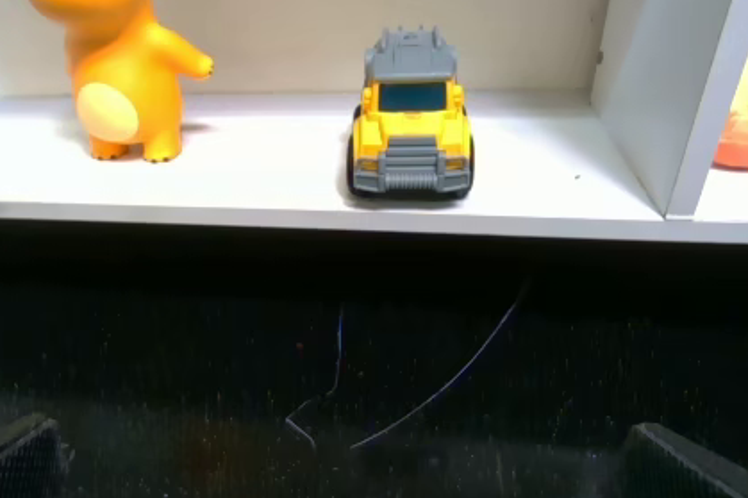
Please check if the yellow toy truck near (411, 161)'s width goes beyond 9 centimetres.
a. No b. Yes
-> a
